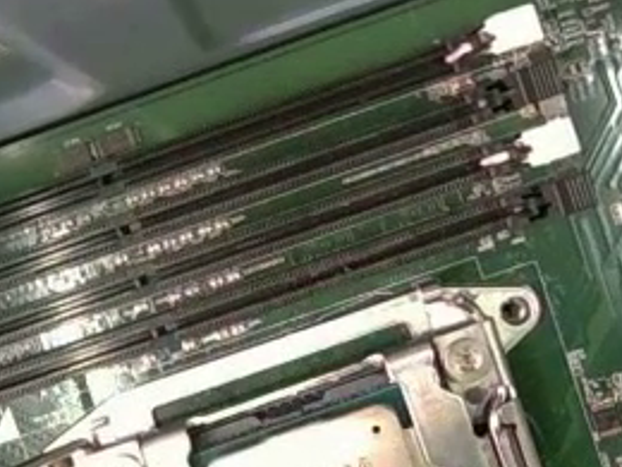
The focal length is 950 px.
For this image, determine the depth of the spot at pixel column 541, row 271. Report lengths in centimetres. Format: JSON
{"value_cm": 18.4}
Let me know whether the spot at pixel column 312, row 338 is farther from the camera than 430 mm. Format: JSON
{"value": false}
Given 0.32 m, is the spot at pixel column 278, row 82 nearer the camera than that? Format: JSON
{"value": true}
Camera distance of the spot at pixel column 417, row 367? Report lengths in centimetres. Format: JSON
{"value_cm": 17.8}
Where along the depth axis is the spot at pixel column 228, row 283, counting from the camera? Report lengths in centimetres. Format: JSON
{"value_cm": 18.2}
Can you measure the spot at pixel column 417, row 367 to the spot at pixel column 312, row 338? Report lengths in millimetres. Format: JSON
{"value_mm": 21}
